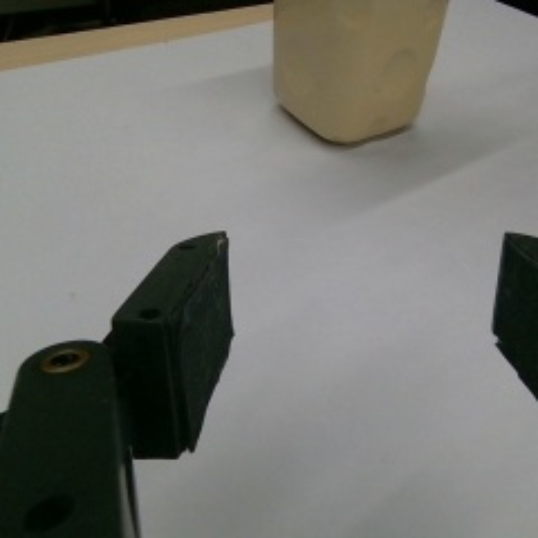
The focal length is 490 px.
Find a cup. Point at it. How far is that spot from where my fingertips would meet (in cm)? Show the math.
Where the fingertips would meet: pixel (375, 277), depth ≈ 11.2 cm
Cup: pixel (357, 68), depth ≈ 26.5 cm
Ahead = object depth - fingertip depth = 26.5 - 11.2 = 15.3 cm
Right of the fingertips ≈ 0.4 cm
Down from the fingertips ≈ -11.1 cm
Straight-line distance = √(ahead² + right² + down²) = √(15.3² + 0.4² + (-11.1)²) = 18.9 cm
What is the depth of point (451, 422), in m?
0.182
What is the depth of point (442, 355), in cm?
20.4
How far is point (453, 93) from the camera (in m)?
0.383
